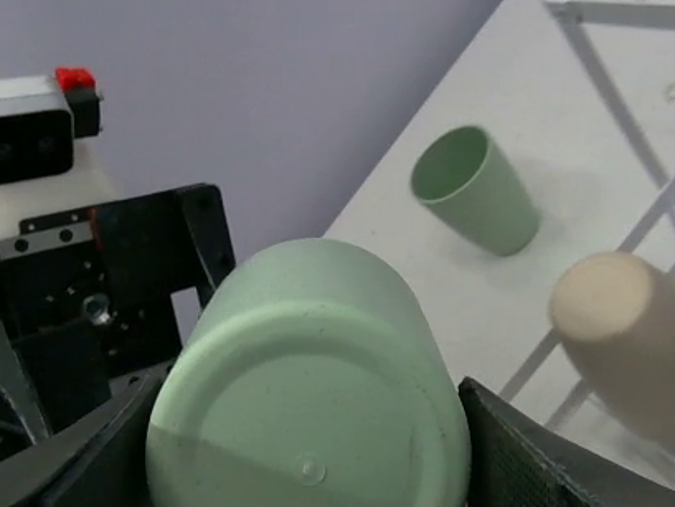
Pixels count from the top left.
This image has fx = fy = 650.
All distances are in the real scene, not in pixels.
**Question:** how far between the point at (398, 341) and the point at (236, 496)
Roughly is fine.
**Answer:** Approximately 4 centimeters.

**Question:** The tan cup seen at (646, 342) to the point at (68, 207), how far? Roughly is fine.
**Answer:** Approximately 28 centimeters.

